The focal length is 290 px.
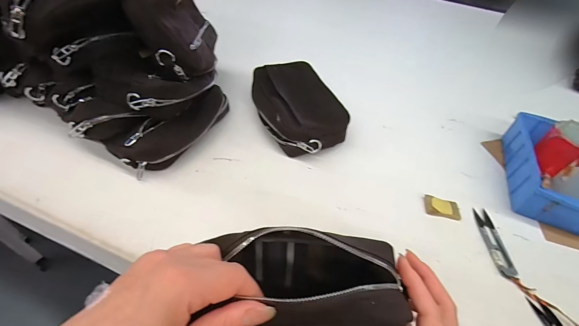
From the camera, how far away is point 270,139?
48.7cm

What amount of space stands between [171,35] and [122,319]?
346 mm

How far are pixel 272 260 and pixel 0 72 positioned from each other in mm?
521

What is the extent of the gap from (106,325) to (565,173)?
591 mm

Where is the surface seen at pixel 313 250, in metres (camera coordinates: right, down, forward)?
(0.020, 0.074, 0.244)

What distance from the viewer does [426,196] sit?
42.8 cm

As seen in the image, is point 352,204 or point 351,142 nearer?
point 352,204

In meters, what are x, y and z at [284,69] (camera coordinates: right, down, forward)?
(-0.010, -0.173, 0.533)

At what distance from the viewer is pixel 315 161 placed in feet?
1.531

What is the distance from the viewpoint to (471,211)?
0.423 m

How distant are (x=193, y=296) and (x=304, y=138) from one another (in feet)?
1.017

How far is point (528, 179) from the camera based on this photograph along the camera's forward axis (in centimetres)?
41.0

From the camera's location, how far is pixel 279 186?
420 millimetres

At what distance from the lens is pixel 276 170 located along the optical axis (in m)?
0.445

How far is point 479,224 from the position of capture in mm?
408

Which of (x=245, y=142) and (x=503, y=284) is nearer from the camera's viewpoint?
(x=503, y=284)

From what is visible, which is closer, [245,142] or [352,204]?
[352,204]

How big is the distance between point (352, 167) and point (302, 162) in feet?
0.268

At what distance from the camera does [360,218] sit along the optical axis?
1.310ft

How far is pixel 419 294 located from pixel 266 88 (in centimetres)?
38.8

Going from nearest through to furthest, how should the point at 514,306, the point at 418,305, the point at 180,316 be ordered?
the point at 180,316 < the point at 418,305 < the point at 514,306

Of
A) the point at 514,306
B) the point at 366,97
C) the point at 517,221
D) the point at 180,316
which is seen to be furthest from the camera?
the point at 366,97

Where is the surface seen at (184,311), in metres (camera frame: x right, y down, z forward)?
(-0.057, 0.082, 0.157)
